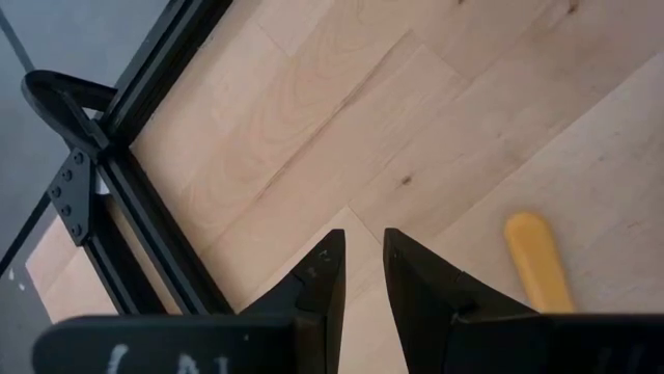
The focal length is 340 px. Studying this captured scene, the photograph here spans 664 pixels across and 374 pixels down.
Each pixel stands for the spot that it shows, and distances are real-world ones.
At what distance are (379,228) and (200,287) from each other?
0.425ft

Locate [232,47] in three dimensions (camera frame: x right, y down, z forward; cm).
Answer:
(-7.1, -10.0, 23.3)

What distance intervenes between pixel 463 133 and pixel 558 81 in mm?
48

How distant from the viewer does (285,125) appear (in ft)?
0.706

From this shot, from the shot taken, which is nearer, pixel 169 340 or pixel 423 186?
pixel 169 340

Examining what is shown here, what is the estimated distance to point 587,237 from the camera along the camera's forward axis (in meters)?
0.153

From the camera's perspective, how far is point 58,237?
0.305m

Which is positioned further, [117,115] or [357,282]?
[117,115]

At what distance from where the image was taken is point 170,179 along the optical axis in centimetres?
25.2

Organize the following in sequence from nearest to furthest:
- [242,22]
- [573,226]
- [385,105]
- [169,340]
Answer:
1. [169,340]
2. [573,226]
3. [385,105]
4. [242,22]

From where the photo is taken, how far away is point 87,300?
28.7 centimetres

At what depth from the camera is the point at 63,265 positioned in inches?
11.85

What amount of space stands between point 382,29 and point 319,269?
16.3 cm

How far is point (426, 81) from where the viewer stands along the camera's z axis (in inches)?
7.18

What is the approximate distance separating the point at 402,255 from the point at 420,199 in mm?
103

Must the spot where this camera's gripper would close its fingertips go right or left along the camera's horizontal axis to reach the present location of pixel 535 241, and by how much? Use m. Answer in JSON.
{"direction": "right", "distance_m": 0.085}

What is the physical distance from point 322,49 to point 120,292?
228mm

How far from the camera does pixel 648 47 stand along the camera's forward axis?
0.146 m

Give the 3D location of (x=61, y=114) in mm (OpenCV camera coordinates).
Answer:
(-203, -56, 247)

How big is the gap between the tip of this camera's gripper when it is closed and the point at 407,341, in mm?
33

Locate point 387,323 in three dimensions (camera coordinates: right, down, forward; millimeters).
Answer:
(29, 74, 187)

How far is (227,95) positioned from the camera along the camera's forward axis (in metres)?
0.234

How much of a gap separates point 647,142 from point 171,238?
10.85 inches

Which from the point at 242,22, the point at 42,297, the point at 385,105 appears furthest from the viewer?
the point at 42,297

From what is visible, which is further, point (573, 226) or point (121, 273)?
point (121, 273)

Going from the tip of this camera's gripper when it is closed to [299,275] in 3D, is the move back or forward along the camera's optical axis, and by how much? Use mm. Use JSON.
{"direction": "back", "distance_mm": 36}

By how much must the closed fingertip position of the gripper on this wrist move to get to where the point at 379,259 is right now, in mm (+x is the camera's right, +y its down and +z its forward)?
(15, 20, 80)
